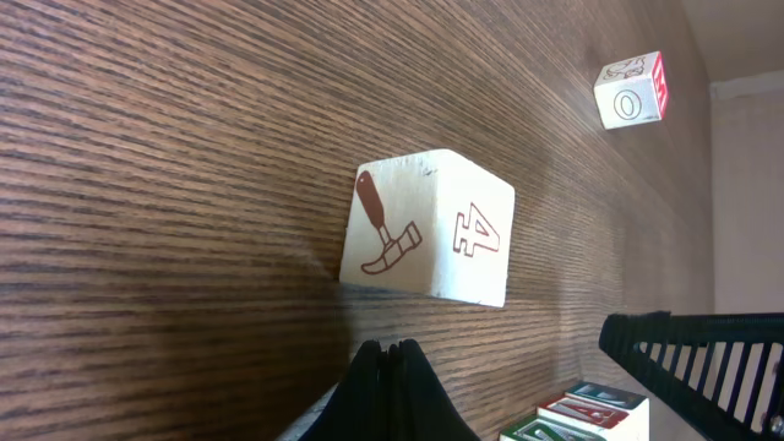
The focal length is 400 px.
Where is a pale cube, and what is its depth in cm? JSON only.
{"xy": [429, 232], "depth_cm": 8.0}
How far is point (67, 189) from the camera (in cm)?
6.2
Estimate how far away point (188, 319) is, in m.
0.074
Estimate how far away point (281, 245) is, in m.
0.088
